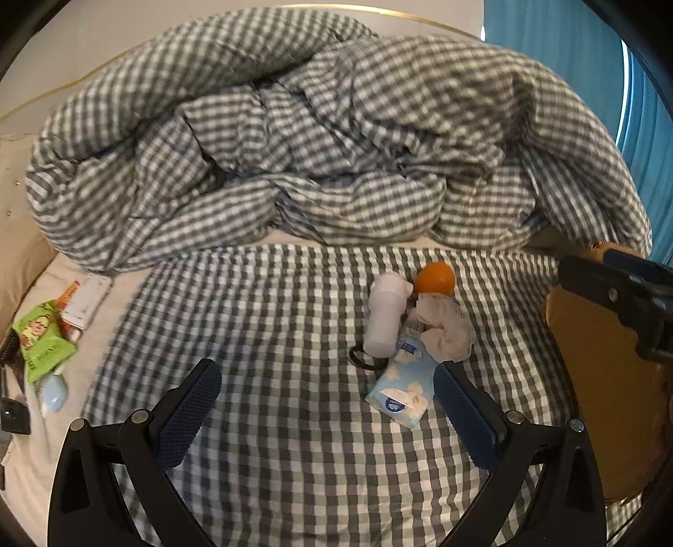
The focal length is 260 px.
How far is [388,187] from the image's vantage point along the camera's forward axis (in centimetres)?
34.2

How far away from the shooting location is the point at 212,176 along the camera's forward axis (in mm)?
372

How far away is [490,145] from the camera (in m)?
0.272

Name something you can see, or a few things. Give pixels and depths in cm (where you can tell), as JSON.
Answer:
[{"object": "white bottle", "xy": [385, 319], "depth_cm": 26.1}, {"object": "crumpled white tissue", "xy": [445, 330], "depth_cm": 23.6}, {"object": "white-and-orange box", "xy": [86, 301]}, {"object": "bunched checked duvet", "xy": [316, 139], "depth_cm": 30.7}, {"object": "black hair tie", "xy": [363, 358]}, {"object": "open cardboard box", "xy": [606, 378]}]

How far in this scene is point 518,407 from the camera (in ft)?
0.673

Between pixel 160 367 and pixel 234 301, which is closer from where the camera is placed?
pixel 160 367

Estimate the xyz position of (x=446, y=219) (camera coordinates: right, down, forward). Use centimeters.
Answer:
(18.9, -10.9, 37.0)

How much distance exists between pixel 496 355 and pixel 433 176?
10.04 inches

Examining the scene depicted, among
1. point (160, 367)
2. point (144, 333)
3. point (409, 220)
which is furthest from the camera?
point (409, 220)

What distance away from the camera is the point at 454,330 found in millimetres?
235

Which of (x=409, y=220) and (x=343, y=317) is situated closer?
(x=343, y=317)

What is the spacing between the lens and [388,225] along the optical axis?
1.160 ft

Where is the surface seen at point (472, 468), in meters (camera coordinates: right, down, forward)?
(0.135, 0.166, 0.169)

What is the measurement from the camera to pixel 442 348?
0.734ft

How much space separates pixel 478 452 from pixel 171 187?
1.367 feet

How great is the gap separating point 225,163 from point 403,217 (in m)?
0.278

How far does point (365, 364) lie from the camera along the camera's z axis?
0.823ft

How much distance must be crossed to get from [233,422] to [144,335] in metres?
0.164
